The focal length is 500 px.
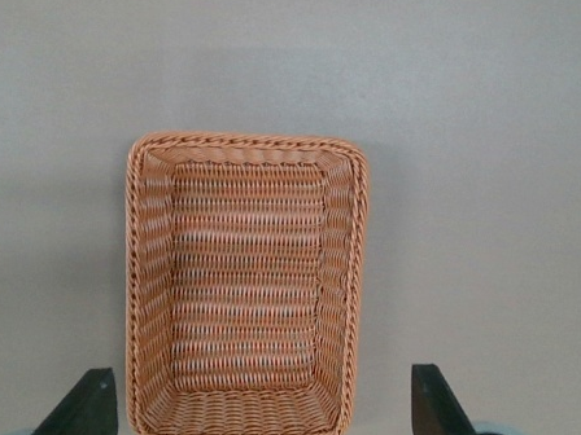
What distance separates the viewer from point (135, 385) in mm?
546

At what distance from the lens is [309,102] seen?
55.5 centimetres

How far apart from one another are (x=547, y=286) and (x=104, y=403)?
589mm

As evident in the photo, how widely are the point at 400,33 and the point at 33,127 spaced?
0.42 meters

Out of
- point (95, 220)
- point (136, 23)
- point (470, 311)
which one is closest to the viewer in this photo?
point (136, 23)

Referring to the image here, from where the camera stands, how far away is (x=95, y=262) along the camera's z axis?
577 millimetres

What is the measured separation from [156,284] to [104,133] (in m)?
0.18

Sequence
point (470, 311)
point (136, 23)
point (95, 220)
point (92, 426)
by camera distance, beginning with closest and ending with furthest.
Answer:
point (92, 426) < point (136, 23) < point (95, 220) < point (470, 311)

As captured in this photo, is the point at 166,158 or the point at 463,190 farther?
the point at 463,190

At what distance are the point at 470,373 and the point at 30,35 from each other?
2.097ft

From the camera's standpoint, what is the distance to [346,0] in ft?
1.76

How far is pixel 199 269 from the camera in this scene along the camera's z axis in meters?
0.58

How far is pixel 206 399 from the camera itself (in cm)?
60.1

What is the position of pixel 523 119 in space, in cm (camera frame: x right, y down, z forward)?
(26.8, -11.3, 56.7)

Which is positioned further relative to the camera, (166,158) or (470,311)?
(470,311)

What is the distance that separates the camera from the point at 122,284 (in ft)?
1.91

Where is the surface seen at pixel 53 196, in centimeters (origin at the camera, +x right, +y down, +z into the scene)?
(-26.4, -2.4, 56.1)

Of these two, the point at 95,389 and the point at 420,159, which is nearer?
the point at 95,389

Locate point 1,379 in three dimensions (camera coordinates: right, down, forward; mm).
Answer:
(-336, 189, 595)

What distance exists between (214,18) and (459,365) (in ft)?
1.64

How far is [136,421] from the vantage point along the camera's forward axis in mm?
549

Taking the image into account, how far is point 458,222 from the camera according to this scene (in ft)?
1.92

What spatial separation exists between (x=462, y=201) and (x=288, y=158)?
210mm
